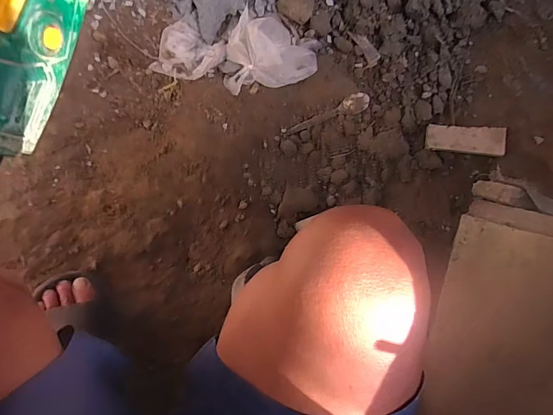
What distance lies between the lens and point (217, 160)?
611 mm

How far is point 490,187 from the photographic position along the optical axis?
1.577 ft

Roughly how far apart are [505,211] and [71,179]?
61.0 centimetres

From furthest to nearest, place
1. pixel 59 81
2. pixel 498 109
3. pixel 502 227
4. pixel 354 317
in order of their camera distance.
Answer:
1. pixel 498 109
2. pixel 502 227
3. pixel 59 81
4. pixel 354 317

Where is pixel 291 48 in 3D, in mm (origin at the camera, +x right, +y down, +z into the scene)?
(24, -247, 603)

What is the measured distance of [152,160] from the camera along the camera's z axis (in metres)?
0.611

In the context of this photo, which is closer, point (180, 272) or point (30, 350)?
point (30, 350)

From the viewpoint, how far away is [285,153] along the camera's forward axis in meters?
0.639

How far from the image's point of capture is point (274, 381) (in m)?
0.255

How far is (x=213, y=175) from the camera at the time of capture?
2.013ft

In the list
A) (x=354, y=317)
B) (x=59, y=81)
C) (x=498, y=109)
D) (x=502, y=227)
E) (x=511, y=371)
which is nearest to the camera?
(x=354, y=317)

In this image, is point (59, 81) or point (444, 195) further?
point (444, 195)

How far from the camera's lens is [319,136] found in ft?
2.096

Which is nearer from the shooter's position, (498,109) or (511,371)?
(511,371)

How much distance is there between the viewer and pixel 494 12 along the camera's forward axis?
23.71 inches

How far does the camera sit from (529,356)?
37.3 centimetres

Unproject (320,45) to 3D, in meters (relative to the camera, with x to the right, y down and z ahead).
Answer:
(0.073, -0.267, 0.639)

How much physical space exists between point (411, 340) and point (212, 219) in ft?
1.436

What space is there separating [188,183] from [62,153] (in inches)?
7.32

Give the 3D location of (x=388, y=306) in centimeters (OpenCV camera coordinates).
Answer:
(6.6, 5.8, 22.5)

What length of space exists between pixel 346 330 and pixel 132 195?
1.546ft

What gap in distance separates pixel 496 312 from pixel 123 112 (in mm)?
588

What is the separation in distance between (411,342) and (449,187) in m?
0.451
